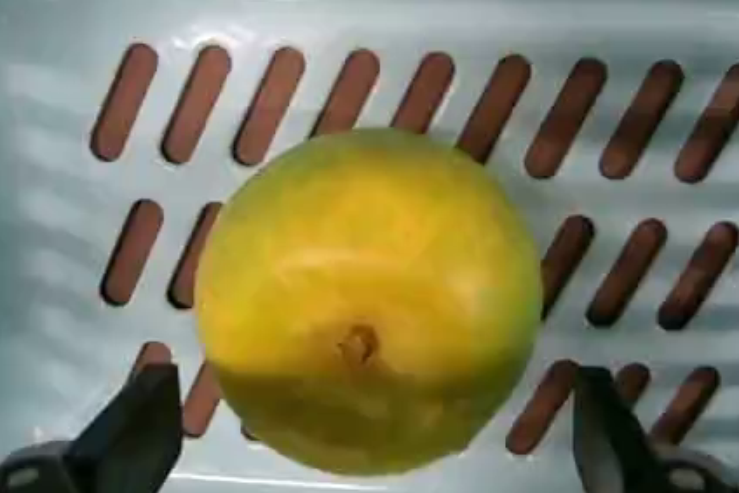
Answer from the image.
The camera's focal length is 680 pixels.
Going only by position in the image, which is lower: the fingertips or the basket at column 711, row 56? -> The fingertips are lower in the image.
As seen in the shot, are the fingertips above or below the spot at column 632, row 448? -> The fingertips appear above the spot at column 632, row 448 in the shot.
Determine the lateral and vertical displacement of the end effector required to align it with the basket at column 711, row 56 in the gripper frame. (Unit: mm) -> Go 91 mm to the right and 74 mm up.
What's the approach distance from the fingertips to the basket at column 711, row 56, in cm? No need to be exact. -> 5 cm ahead.
